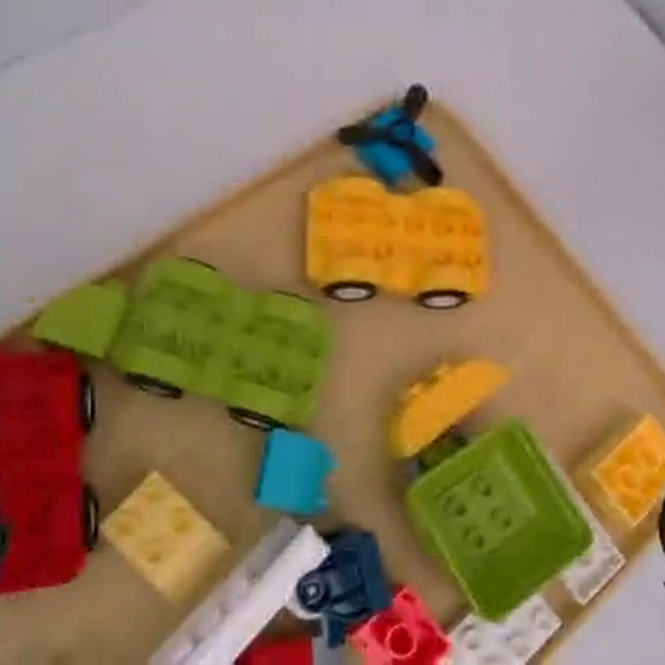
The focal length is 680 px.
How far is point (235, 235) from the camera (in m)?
0.35
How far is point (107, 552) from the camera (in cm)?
29.5
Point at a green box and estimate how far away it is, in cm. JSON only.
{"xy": [500, 521], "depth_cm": 31.2}
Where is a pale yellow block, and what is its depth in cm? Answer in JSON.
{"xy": [166, 533], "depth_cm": 28.4}
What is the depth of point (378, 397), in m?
0.34
